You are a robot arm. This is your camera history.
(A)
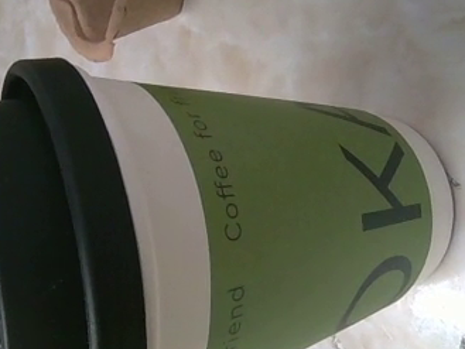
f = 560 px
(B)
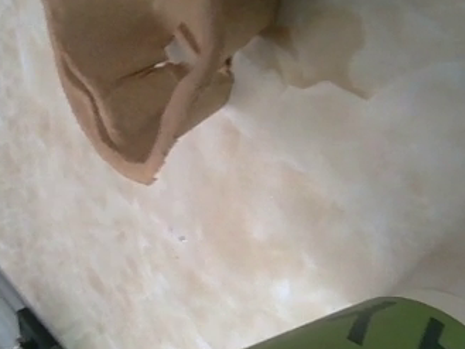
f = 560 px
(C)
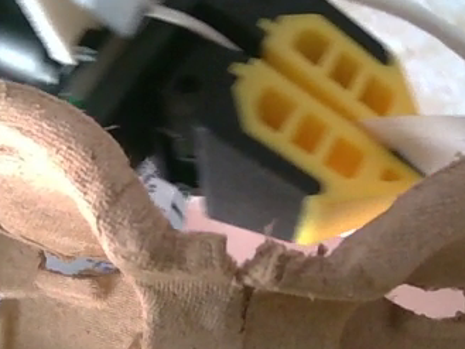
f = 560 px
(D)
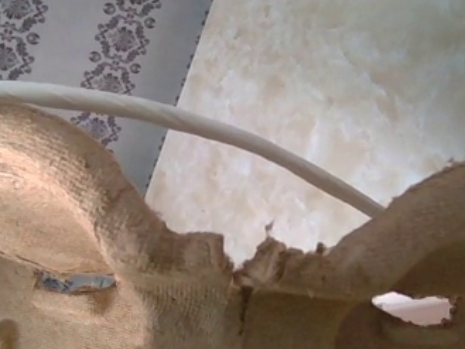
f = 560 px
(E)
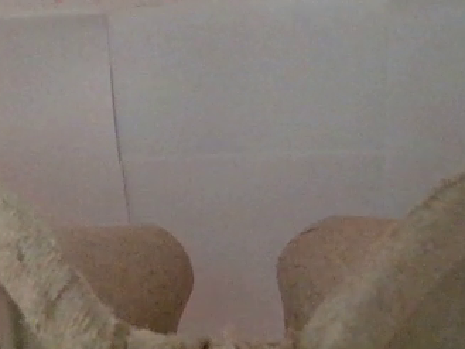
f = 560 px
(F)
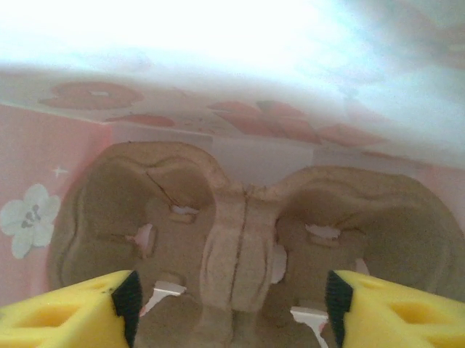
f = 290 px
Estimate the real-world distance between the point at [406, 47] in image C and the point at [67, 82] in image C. 0.379 m
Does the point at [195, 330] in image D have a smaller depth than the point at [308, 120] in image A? Yes
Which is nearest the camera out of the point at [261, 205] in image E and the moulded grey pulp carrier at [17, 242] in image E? The moulded grey pulp carrier at [17, 242] in image E
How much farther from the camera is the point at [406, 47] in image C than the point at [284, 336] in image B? 0.339 m
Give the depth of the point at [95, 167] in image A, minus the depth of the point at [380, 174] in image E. -0.046 m
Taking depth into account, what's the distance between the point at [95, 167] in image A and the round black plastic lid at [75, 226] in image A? 0.010 m
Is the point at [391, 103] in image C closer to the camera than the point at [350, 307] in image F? No
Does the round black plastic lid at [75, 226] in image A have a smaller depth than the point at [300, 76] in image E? Yes
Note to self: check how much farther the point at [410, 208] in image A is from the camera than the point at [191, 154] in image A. 0.042 m
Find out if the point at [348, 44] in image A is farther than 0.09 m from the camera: Yes
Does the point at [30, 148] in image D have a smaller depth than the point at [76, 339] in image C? Yes
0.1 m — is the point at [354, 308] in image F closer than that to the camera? Yes
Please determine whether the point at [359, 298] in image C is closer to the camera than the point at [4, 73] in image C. Yes
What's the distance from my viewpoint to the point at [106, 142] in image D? 0.733 m
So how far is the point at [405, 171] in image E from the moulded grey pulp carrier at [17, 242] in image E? 0.098 m
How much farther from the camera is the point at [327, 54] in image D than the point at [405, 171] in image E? 0.374 m
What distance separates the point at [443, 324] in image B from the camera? 0.143 m
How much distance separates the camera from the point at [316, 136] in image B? 0.189 m
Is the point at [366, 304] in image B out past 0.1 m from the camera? Yes
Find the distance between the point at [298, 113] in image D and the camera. 0.529 m
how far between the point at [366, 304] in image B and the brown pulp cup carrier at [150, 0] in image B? 0.153 m
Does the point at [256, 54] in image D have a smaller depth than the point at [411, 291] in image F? No
